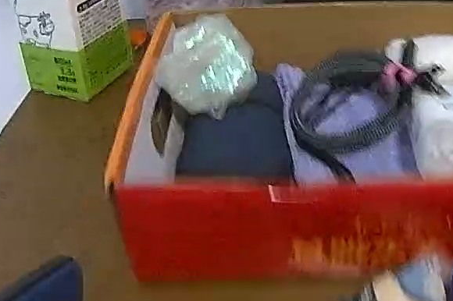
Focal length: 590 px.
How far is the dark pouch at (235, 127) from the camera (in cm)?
38.2
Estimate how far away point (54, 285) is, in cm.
12.1
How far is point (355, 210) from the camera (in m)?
0.273
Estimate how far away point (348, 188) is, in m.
0.267
